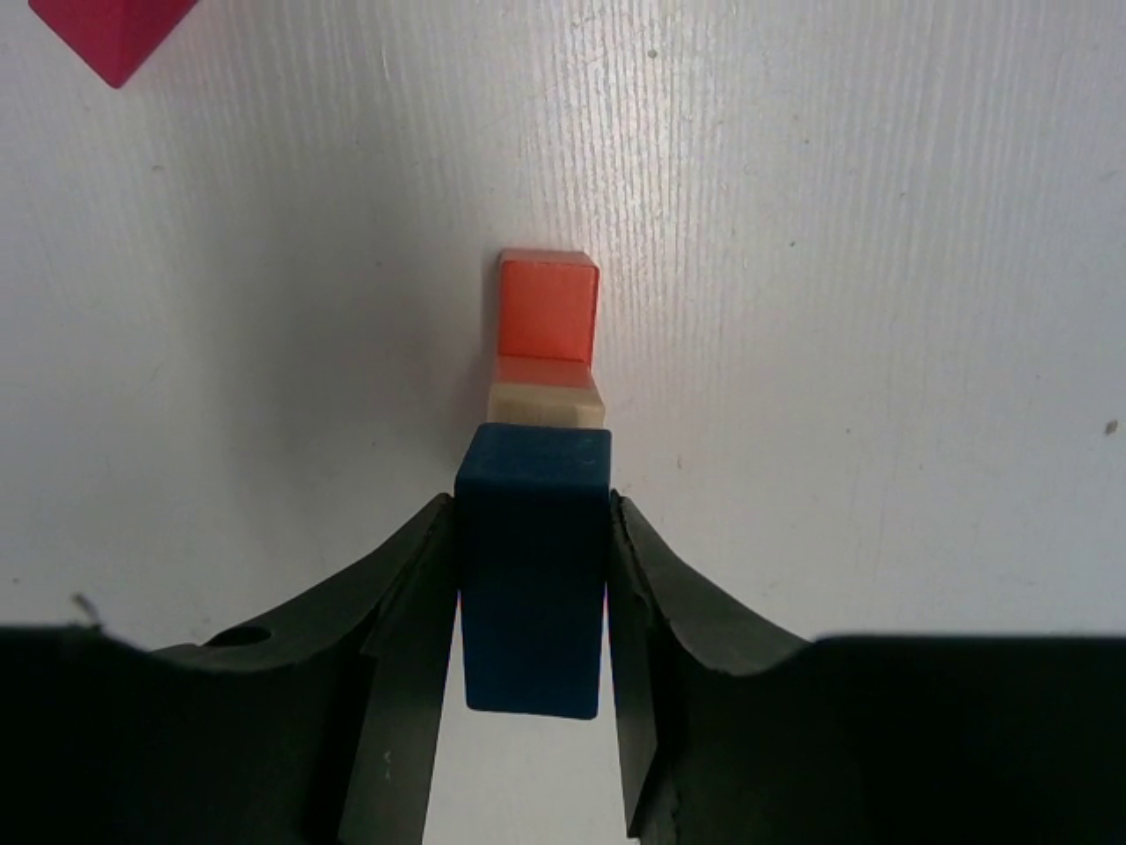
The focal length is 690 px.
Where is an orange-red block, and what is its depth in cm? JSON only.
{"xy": [549, 289], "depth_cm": 21.0}
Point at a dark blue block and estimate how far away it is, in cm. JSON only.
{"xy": [533, 484], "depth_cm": 13.6}
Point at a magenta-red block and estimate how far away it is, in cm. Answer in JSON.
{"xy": [115, 34], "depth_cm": 19.6}
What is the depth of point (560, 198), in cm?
22.8
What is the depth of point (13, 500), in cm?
24.8
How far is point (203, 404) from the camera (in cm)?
24.2
